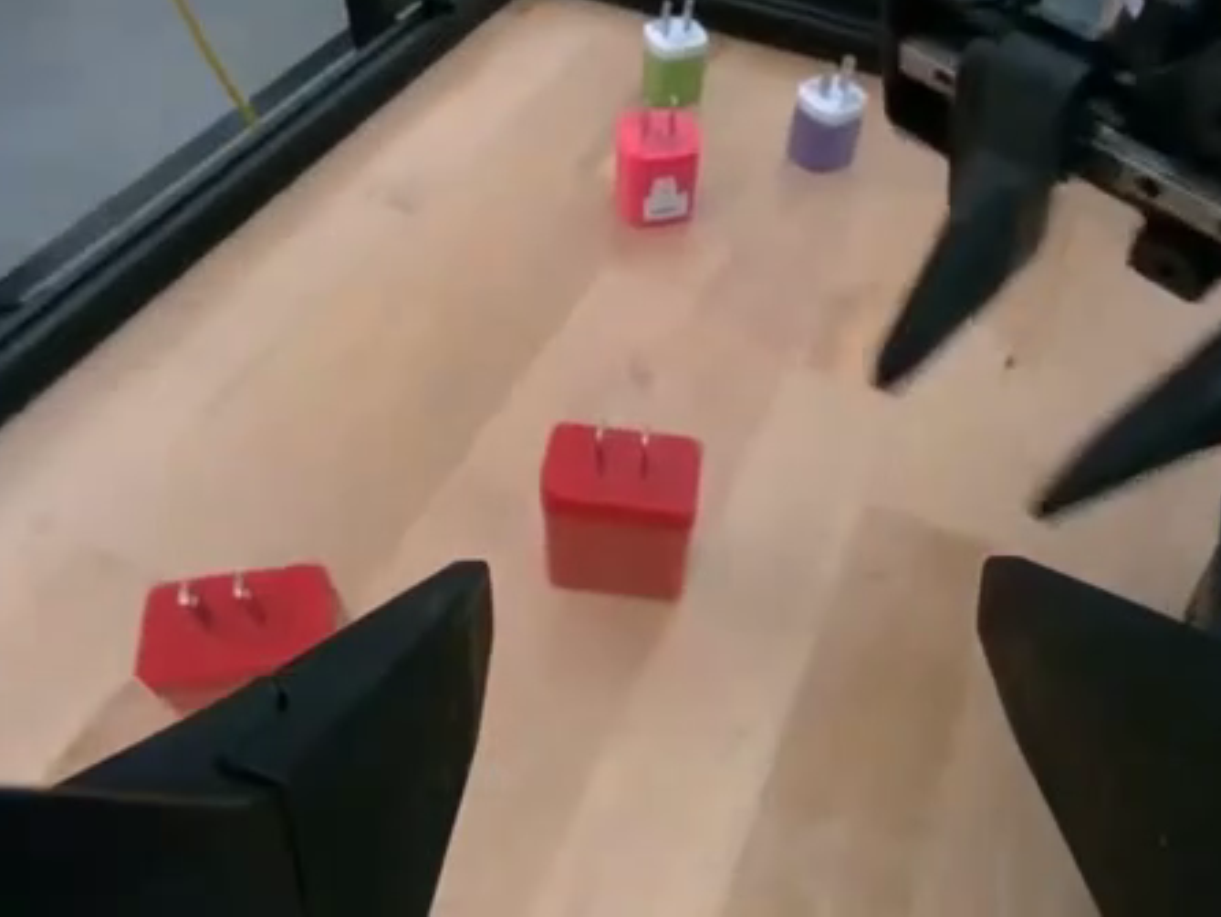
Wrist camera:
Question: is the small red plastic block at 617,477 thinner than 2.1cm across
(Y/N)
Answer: N

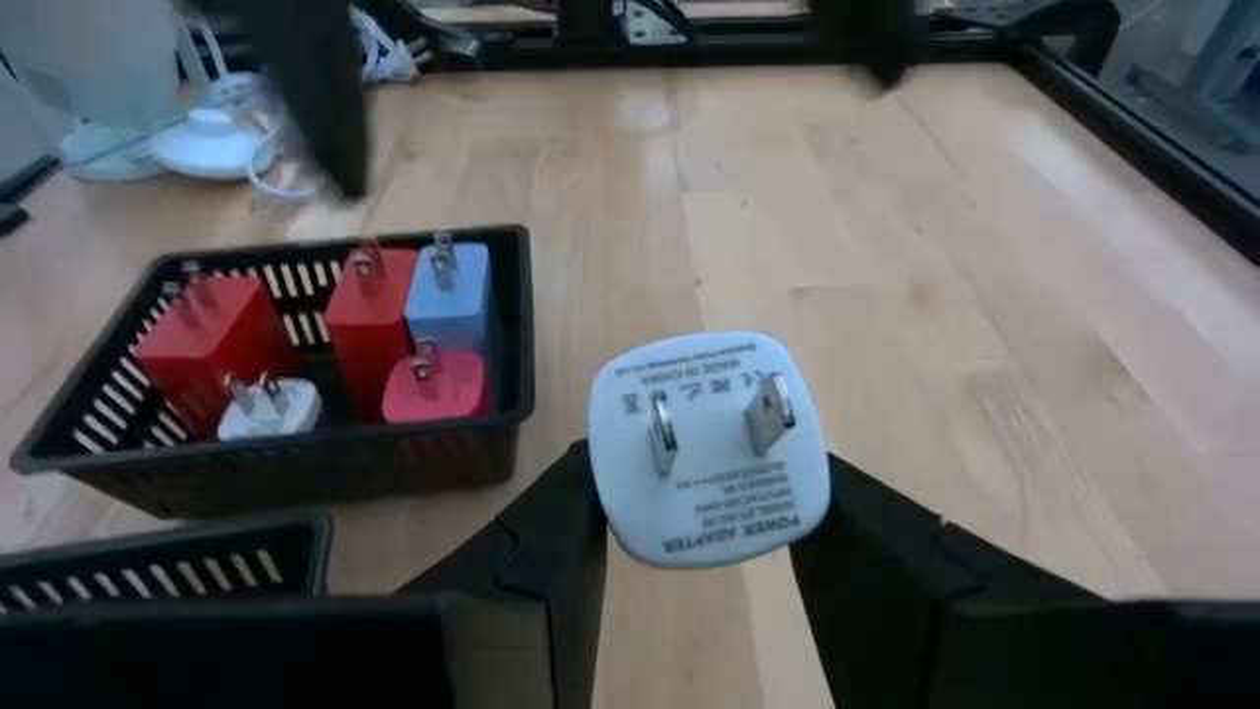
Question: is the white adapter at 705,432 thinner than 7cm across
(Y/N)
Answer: Y

